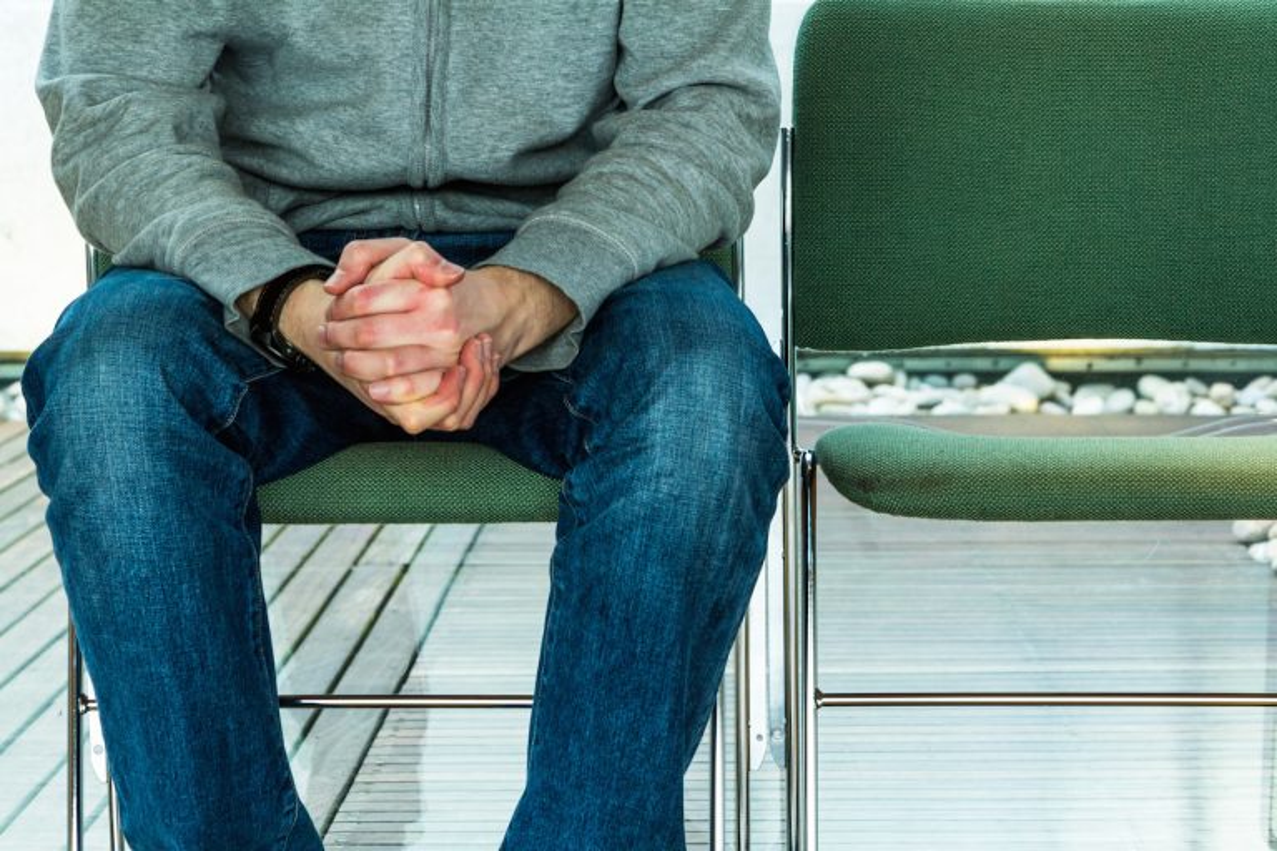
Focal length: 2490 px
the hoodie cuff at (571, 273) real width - 0.10 m
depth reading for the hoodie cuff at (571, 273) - 1.57 m
